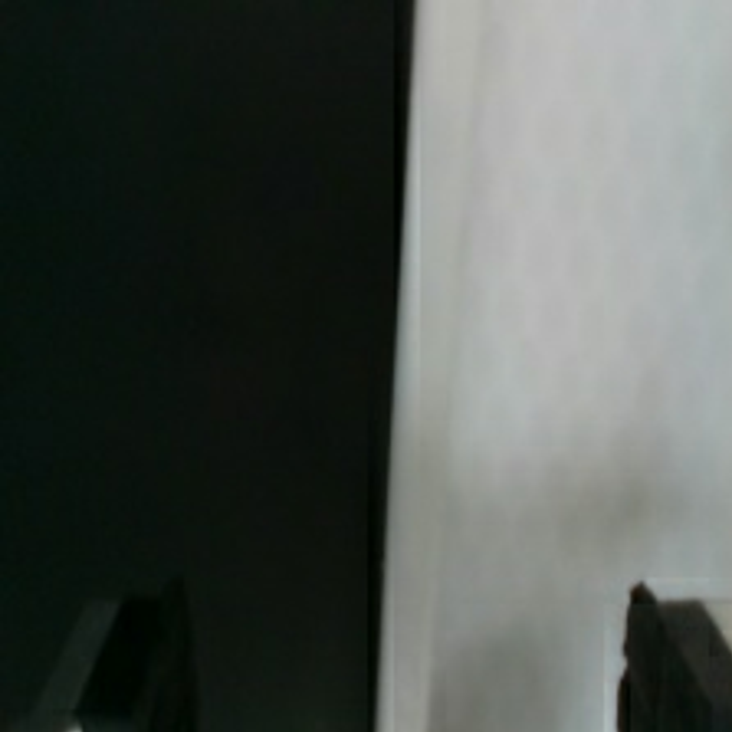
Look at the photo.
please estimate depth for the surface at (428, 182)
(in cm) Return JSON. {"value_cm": 8.7}
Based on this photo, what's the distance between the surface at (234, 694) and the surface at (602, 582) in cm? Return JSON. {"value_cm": 7.5}
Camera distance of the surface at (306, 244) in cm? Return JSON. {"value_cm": 9.1}
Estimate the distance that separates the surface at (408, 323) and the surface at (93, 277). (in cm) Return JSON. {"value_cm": 5.8}
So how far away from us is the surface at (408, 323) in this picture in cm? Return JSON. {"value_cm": 9.2}
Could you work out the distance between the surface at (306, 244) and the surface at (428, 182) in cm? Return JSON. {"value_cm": 2.2}
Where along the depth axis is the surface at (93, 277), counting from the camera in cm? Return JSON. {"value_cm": 9.6}
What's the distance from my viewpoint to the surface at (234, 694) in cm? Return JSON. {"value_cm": 11.1}
